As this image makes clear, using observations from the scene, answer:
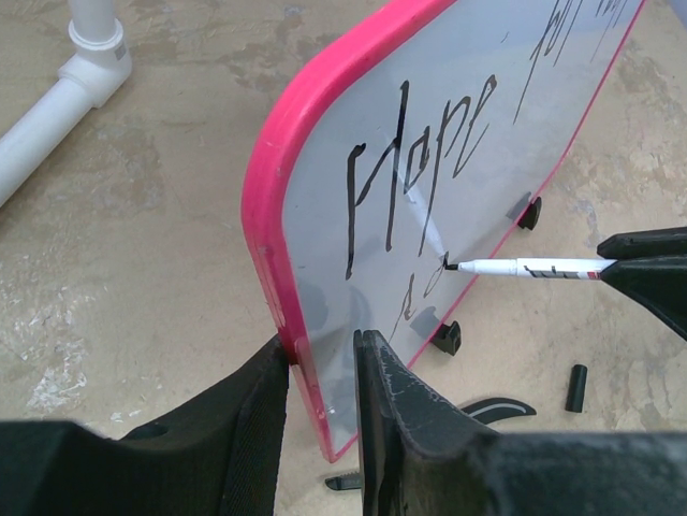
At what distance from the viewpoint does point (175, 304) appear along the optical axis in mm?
321

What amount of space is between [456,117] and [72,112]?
301mm

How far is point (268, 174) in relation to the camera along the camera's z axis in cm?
7.7

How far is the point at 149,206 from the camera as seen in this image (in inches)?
13.30

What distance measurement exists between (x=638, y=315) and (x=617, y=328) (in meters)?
0.031

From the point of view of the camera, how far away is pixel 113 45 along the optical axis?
318mm

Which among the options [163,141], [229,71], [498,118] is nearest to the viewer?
[498,118]

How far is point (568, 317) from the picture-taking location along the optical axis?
41.0 cm

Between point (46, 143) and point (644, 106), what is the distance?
61.3 cm

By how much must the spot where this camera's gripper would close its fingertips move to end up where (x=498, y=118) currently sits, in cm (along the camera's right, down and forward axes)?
(6.2, -7.7, 2.1)

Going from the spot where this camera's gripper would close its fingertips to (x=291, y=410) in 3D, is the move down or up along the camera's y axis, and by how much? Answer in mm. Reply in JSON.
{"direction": "down", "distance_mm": 80}

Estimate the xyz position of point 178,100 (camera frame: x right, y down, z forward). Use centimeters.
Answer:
(-13.2, -12.6, 37.2)

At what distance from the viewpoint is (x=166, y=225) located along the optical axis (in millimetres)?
337

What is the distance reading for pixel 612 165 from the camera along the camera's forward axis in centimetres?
49.0

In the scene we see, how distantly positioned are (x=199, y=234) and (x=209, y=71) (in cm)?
14.7

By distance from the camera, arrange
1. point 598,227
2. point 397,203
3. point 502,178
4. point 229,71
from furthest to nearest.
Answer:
point 598,227, point 229,71, point 502,178, point 397,203

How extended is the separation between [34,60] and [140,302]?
20.4cm

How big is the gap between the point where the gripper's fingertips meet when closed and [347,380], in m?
0.043

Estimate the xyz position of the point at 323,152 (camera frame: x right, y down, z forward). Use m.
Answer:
(-0.004, -0.019, 0.085)

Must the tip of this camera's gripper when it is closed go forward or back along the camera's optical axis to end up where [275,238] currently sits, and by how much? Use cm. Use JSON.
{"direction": "back", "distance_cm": 6.3}

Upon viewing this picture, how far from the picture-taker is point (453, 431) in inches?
2.87

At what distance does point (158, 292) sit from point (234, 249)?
0.061 m

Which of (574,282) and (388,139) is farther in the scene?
(574,282)

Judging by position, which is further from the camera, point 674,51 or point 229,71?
point 674,51

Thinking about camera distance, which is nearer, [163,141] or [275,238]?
[275,238]

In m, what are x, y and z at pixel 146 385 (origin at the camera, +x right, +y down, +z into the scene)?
(-0.127, 0.082, 0.299)

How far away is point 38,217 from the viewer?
1.031 feet
